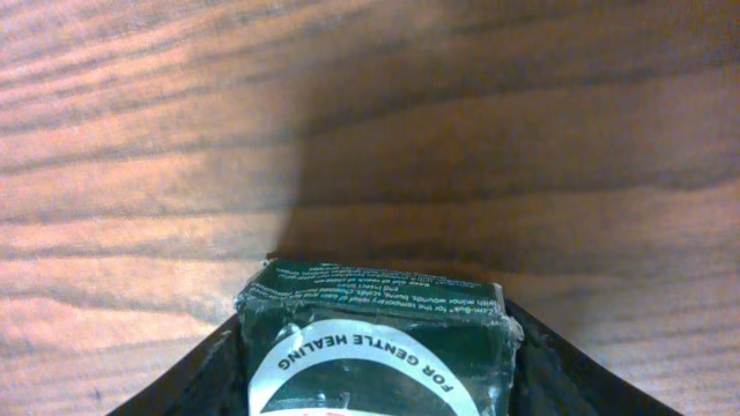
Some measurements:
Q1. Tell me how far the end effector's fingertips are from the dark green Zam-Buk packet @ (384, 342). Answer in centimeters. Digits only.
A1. 2.1

